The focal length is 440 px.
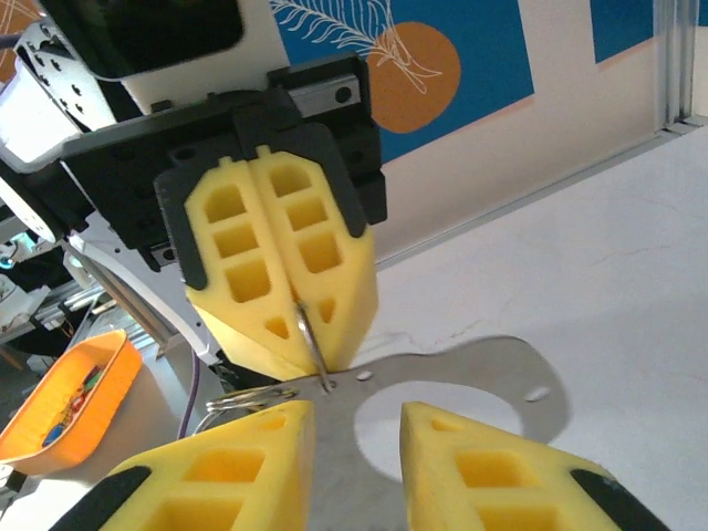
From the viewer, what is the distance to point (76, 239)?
421 millimetres

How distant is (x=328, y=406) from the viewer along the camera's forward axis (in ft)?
0.36

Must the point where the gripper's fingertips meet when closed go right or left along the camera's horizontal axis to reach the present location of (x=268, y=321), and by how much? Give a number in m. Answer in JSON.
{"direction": "left", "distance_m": 0.022}

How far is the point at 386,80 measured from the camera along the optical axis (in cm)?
67.1

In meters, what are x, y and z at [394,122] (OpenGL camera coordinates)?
(0.069, 0.233, -0.707)

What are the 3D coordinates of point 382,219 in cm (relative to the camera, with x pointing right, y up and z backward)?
(1.3, 2.0, -18.9)

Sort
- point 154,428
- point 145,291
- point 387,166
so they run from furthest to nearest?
point 387,166, point 154,428, point 145,291

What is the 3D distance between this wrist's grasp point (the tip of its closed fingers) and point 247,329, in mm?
35

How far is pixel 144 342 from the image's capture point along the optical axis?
33.85 inches

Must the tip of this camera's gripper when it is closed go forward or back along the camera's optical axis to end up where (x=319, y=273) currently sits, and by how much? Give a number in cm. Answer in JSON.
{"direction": "forward", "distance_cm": 2.0}

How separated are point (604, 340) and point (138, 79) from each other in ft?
1.64

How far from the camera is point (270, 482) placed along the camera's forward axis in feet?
0.20

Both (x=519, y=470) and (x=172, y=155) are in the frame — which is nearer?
(x=519, y=470)

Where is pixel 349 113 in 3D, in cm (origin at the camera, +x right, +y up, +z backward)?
(-0.1, 5.6, -16.1)

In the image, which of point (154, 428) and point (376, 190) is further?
point (154, 428)

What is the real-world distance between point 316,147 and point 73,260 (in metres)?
1.21

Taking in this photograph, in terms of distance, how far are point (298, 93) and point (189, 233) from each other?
0.215ft

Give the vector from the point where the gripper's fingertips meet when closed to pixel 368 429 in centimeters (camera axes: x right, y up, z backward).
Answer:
(1.8, -15.6, -40.8)

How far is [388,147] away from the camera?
0.73 metres

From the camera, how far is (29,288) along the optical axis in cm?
125.2

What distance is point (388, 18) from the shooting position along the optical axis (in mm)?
626

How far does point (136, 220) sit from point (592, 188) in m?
0.70

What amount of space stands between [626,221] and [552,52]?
0.997 ft

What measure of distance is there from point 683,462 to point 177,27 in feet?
1.52

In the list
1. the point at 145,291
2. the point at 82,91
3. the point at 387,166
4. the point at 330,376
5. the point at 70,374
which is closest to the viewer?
the point at 330,376

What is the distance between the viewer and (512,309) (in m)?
0.56

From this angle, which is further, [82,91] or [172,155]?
[82,91]
